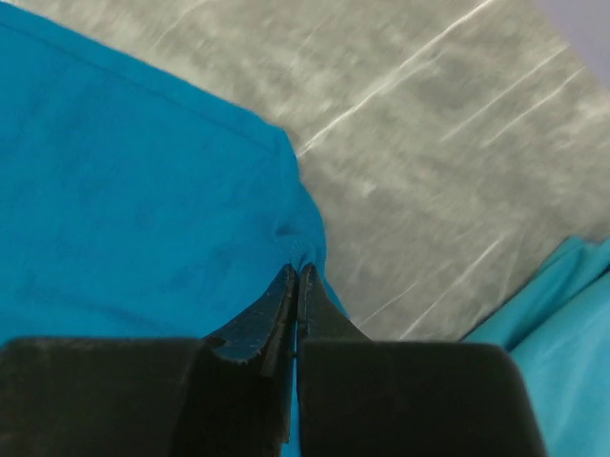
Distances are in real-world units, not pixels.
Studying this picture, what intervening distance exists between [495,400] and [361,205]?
164 millimetres

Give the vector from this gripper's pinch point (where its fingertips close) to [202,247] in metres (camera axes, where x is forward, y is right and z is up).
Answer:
(0.024, -0.045, 0.009)

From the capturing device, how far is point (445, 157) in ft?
0.654

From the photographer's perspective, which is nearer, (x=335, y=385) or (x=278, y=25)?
(x=335, y=385)

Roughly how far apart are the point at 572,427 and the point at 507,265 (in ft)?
0.327

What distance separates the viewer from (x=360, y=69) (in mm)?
182

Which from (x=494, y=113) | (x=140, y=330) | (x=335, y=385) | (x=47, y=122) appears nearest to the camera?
(x=335, y=385)

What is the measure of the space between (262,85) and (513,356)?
0.191 metres

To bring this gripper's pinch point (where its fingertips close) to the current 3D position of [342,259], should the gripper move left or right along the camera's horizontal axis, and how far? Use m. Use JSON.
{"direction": "right", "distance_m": 0.021}

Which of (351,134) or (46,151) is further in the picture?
(351,134)

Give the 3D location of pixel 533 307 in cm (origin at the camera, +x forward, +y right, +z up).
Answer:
(20.9, 12.4, -4.5)

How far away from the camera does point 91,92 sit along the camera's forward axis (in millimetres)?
154

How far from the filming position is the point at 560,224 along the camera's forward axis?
224 millimetres

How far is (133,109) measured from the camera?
159 mm

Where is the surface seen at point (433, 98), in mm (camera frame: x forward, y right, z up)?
(193, 62, 66)

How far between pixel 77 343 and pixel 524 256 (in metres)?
0.239

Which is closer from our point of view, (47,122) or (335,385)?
(335,385)

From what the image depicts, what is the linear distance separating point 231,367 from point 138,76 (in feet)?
0.507

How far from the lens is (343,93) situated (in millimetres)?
182

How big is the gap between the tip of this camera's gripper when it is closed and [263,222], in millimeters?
37

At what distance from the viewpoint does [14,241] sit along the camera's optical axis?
6.19 inches

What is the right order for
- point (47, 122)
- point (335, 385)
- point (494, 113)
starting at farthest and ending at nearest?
point (494, 113)
point (47, 122)
point (335, 385)

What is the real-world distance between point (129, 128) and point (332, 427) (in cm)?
16.3

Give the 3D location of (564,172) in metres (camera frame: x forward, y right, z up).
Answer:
(0.219, 0.149, 0.032)

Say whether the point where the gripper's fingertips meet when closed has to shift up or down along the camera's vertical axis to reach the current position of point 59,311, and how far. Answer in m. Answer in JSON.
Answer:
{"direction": "down", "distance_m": 0.019}

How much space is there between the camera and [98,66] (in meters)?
0.154

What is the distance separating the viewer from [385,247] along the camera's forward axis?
0.654ft
